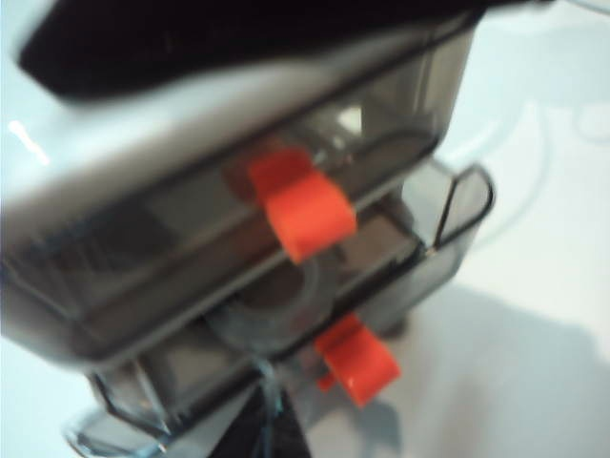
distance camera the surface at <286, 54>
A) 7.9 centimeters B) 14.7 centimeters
A)
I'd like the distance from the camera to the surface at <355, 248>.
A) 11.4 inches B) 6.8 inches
B)
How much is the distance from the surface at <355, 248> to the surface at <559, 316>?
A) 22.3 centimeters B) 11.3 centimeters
B)
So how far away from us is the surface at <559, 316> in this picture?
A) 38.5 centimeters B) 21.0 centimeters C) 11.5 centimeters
B)
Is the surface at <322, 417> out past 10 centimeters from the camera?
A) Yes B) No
A)
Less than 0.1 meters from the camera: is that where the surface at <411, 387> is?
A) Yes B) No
B)
